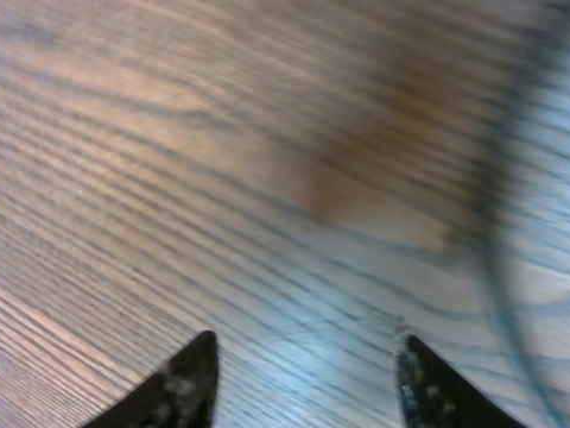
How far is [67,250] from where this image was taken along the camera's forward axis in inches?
6.68

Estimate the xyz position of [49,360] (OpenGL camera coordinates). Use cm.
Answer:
(-11.6, -7.3, -19.7)

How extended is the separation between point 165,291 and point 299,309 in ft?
0.18

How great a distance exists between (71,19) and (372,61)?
10.5 cm

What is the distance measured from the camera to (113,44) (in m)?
0.13

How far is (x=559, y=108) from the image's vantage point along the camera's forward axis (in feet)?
0.30

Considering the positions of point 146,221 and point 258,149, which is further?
point 146,221

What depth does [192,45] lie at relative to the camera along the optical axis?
0.402ft

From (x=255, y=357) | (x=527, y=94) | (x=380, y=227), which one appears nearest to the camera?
(x=527, y=94)

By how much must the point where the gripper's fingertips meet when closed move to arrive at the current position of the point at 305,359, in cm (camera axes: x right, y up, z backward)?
(0.2, -1.9, -4.4)

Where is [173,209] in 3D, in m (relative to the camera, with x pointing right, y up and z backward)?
(-0.040, 0.001, -0.143)

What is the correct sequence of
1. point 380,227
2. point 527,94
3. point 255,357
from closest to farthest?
point 527,94 → point 380,227 → point 255,357

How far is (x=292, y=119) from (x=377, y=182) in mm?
32

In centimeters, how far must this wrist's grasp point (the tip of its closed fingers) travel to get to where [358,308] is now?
3.6

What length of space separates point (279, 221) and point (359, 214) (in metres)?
0.03

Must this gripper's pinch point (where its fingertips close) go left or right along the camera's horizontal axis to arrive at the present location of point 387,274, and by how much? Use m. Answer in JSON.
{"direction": "right", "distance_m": 0.027}

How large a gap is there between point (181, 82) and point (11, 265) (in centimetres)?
13.0

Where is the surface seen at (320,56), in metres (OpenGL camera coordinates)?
(0.010, 0.045, -0.109)

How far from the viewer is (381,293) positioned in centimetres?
12.1

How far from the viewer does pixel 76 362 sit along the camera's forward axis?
189 mm

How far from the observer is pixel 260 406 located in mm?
153

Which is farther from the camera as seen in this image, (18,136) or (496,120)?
(18,136)

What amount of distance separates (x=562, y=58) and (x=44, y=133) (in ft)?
0.57

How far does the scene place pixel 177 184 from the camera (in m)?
0.14

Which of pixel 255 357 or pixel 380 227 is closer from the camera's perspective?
pixel 380 227

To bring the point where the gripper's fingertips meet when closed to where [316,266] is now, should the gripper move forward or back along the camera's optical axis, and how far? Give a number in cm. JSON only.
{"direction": "forward", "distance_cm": 3.3}

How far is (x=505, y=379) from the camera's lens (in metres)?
0.11
